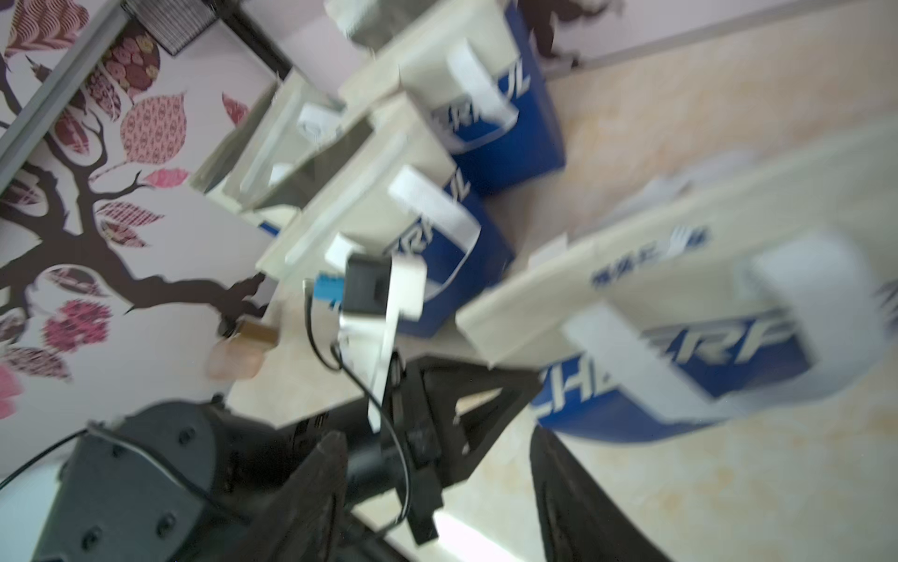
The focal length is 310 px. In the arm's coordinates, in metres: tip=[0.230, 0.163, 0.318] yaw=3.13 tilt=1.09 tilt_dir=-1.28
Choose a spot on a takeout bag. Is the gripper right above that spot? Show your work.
Takeout bag: at (459, 57)
Going straight down, the gripper lands at: (585, 470)
Gap right in the image ≈ -0.012 m
Gap up in the image ≈ 0.326 m
Image right, in the arm's axes = (cos(yaw), sin(yaw)) = (cos(3.13), sin(3.13)) = (-1.000, 0.012)
Image up, in the arm's axes = (-sin(yaw), cos(yaw)) = (-0.012, -1.000)
Move = gap right × image right + gap up × image up = -0.012 × (-1.000, 0.012) + 0.326 × (-0.012, -1.000) = (0.008, -0.326) m
Goal = tip + move = (0.230, 0.163) + (0.008, -0.326) = (0.238, -0.163) m
Distance to move = √(0.008² + (-0.326)²) = 0.326 m
Lined up (within 0.02 m)? 0.326 ≥ 0.02, so no
